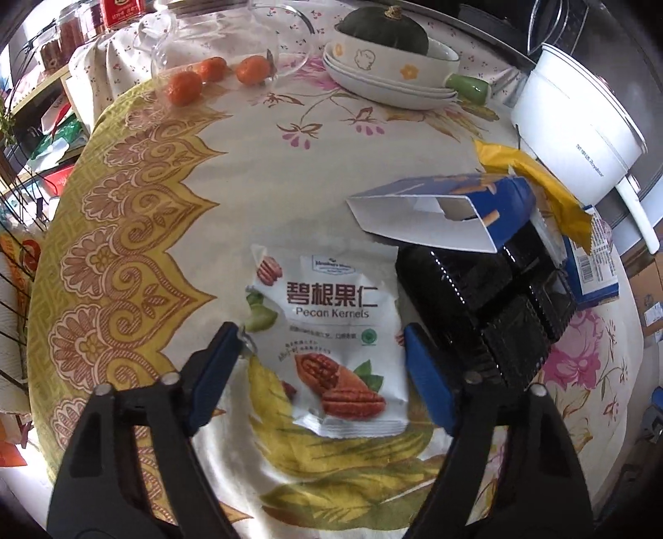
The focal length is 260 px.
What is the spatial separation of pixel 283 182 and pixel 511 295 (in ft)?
0.517

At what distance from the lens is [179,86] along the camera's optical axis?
0.623 feet

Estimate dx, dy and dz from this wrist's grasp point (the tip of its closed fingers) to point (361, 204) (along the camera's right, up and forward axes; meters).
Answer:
(0.025, 0.070, 0.024)

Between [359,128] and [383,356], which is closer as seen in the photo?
[383,356]

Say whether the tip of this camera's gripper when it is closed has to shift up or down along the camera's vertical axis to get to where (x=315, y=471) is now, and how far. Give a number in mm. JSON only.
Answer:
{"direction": "down", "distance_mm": 64}

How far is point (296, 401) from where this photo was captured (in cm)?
9.4

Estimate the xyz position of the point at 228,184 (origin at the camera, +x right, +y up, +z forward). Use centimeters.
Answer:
(-6.2, 5.1, 15.9)

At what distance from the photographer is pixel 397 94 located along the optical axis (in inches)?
8.18

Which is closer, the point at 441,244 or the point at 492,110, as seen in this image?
the point at 441,244

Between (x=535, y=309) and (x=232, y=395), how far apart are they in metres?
0.170

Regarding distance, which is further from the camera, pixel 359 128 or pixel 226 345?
pixel 359 128

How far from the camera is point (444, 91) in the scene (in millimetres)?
200

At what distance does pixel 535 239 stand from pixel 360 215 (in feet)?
0.397

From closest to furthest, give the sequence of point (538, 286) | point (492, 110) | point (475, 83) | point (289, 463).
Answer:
point (289, 463)
point (538, 286)
point (475, 83)
point (492, 110)

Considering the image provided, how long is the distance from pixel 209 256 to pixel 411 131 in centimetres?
21.3

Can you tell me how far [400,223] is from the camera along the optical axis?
12.7 centimetres

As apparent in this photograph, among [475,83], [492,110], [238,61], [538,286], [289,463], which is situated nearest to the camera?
[289,463]

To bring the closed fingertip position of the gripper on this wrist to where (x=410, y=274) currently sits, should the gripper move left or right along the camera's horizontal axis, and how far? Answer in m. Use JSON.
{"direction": "right", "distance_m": 0.049}

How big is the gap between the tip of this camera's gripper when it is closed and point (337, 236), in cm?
5.3

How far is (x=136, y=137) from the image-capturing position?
18.0 centimetres

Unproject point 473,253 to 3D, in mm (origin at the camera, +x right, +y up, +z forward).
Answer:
(81, 4, 117)

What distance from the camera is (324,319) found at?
0.110 m

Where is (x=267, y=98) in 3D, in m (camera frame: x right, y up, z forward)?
(-0.055, 0.167, 0.220)

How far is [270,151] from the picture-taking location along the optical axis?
0.179 meters

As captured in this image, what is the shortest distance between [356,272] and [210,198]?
10.5 cm

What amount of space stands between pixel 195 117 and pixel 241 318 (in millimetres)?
200

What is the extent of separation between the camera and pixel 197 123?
0.629 ft
